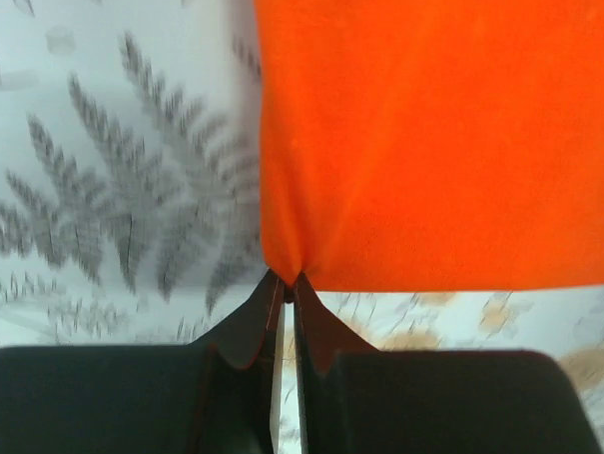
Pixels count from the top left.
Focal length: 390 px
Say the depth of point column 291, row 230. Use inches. About 5.4 inches.
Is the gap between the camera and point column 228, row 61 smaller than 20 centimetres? Yes.
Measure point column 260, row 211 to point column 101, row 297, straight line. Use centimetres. About 7.2 centimetres.
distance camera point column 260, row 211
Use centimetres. About 13.6 centimetres.
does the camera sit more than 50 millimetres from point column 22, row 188 Yes.
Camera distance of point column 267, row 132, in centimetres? About 12.0 centimetres.
